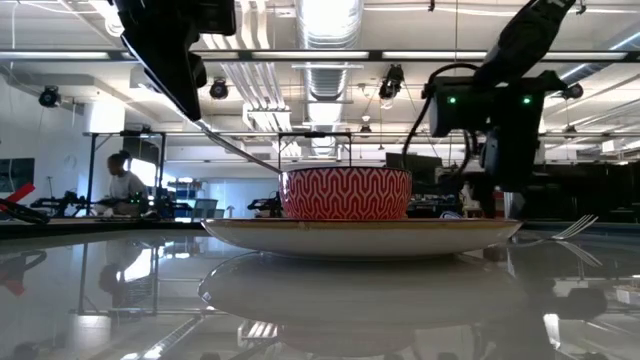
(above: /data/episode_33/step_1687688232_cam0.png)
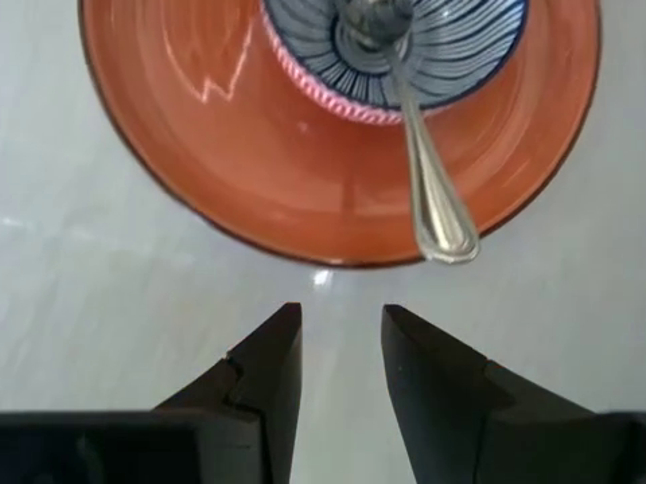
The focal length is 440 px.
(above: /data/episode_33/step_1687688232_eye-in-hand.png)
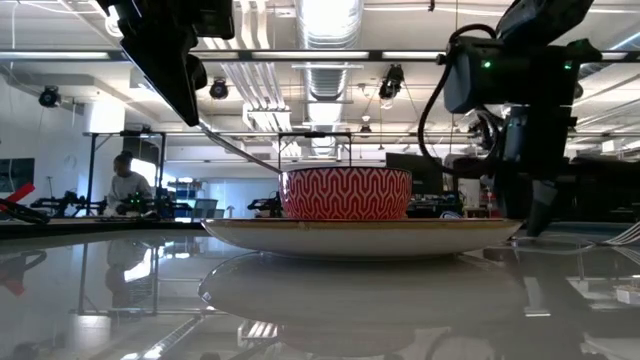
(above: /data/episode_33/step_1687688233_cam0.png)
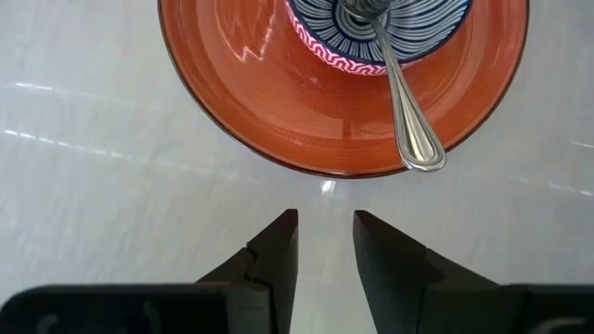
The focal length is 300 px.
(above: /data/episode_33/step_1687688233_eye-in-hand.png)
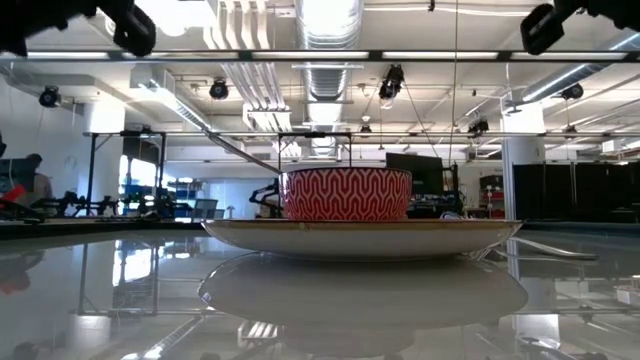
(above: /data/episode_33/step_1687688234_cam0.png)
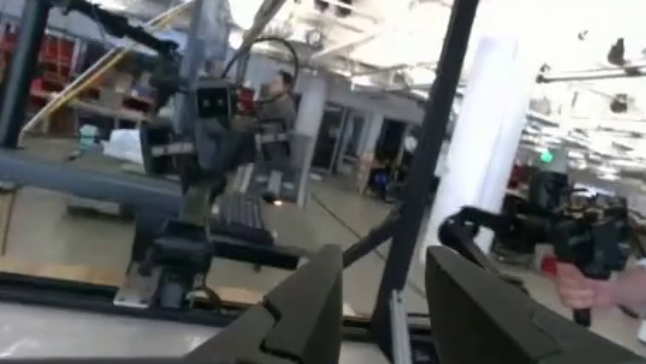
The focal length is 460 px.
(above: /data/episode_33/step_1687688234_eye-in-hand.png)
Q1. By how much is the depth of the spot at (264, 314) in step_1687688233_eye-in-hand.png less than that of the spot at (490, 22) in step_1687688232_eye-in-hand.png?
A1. 157 millimetres.

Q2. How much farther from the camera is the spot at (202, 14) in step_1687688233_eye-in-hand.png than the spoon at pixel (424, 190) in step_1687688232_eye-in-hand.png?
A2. 73 millimetres.

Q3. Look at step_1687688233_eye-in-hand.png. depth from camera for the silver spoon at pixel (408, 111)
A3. 142 millimetres.

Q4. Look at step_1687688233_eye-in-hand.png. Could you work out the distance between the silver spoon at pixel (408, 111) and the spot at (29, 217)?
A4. 272 millimetres.

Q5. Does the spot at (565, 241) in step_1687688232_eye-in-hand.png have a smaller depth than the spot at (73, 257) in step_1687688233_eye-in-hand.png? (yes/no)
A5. No.

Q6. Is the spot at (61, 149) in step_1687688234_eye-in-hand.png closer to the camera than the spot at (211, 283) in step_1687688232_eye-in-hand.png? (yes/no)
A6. No.

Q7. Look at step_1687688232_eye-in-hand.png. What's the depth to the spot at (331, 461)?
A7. 232 millimetres.

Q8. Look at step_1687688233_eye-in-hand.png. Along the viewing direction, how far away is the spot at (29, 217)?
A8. 221 millimetres.

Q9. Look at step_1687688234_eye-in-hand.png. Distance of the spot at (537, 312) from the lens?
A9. 69 millimetres.

